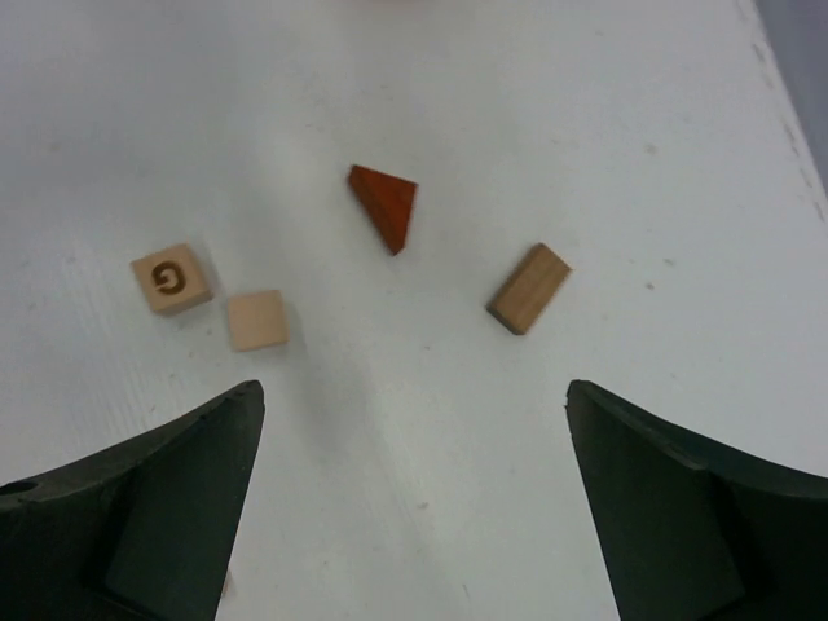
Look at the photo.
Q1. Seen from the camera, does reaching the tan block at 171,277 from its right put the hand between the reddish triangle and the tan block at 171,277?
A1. yes

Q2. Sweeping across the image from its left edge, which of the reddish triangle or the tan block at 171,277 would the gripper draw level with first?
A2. the tan block

